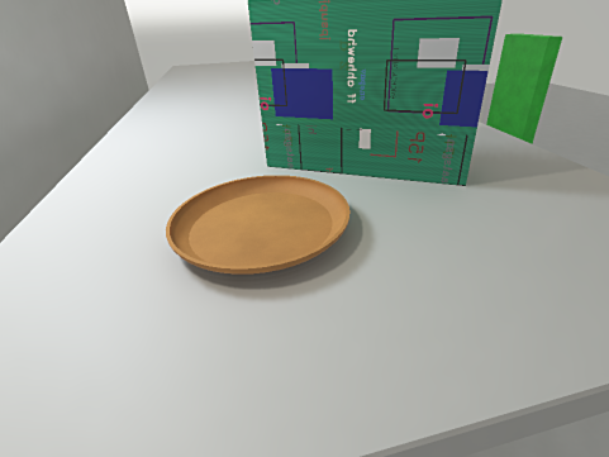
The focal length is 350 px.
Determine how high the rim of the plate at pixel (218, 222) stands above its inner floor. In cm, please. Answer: 1.4 centimeters
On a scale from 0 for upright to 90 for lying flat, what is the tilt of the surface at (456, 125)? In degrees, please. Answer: 0°
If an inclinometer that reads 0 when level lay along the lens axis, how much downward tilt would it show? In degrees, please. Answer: 33°
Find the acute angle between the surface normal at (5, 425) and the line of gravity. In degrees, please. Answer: 0°
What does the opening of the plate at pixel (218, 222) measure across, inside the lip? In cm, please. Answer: 16.2 centimeters
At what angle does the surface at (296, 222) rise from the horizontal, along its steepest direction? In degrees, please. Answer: 0°
